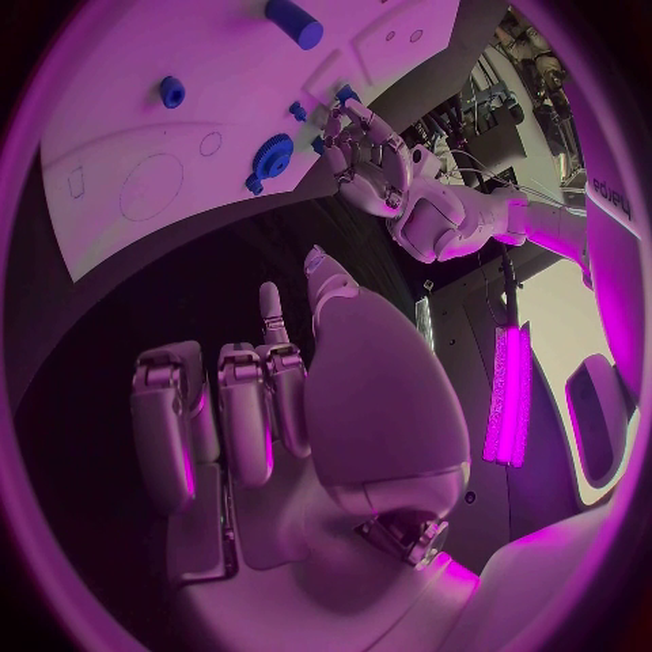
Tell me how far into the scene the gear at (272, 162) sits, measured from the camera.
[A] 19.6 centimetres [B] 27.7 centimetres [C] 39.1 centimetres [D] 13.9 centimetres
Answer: A
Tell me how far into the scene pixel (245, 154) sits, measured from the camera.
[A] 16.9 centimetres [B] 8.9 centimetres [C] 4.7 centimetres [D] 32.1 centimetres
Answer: A
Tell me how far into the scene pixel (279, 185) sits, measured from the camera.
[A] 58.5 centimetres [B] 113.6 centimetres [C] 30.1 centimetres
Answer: C
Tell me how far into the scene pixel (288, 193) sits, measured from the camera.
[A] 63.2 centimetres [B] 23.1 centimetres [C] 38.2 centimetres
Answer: C
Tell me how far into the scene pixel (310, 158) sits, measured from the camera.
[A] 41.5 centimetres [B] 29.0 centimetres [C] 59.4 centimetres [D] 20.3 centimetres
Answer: B
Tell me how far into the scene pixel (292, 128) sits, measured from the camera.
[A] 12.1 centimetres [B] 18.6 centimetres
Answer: B
